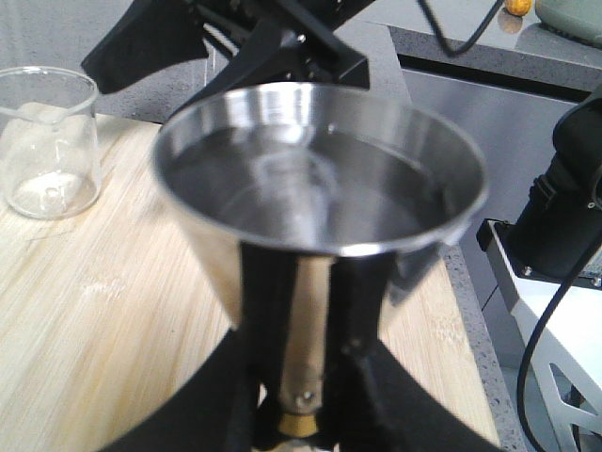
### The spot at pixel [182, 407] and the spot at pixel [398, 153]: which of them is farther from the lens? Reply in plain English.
The farther one is the spot at pixel [398, 153].

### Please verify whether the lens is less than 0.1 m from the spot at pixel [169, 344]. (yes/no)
no

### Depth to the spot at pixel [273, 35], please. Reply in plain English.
0.205 m, roughly.

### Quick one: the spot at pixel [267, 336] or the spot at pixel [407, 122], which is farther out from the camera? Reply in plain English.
My answer is the spot at pixel [407, 122].

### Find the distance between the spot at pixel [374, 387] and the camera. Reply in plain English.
Around 0.070 m.

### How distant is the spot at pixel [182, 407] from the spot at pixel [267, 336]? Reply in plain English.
They're about 0.015 m apart.

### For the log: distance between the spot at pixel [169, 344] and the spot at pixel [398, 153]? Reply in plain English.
It's about 0.139 m.

